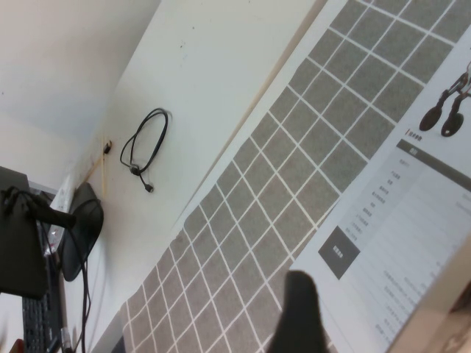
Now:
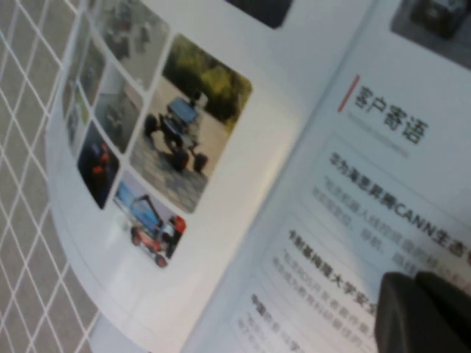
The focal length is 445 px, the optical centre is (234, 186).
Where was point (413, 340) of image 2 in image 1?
on the gripper
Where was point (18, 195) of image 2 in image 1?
[240, 312]
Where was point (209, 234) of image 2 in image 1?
out of view
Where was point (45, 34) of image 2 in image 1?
[299, 199]
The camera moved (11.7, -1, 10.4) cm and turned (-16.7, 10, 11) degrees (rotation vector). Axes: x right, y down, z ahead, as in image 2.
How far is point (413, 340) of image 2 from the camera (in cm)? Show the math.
Match in image 1: it moves with the camera, so can't triangulate
Estimated depth ≈ 8.5 cm
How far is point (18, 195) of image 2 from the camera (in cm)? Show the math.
Match in image 1: (240, 312)
Lens distortion: small
Corrected for the turn = (240, 312) rotated by (16.7, -10, -11) degrees = (174, 184)
Disparity in x = 174 − 18 = 156 px
Pixels from centre = 174 − 234 = -60 px
Depth = (focal length × move right − pixels from centre × move ahead) / disparity = (445 × 11.7 − (-60) × 10.4) / 156 = (5206.5 − (-624)) / 156 = 5830.5 / 156 = 37.4 cm
